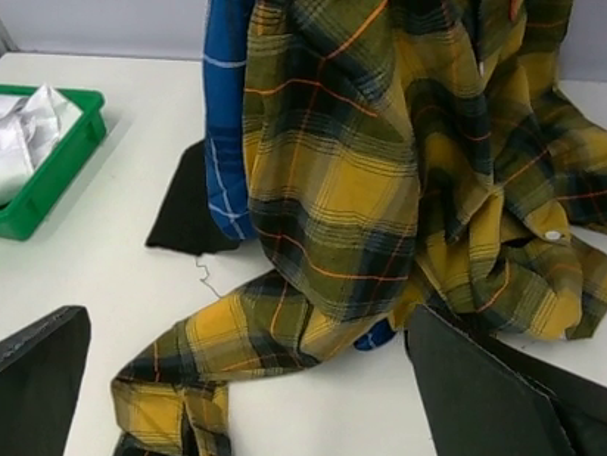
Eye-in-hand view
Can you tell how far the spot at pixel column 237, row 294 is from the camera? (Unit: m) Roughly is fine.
0.53 metres
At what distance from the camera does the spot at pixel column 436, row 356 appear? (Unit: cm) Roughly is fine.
13 centimetres
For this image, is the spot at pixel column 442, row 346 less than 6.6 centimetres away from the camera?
Nope
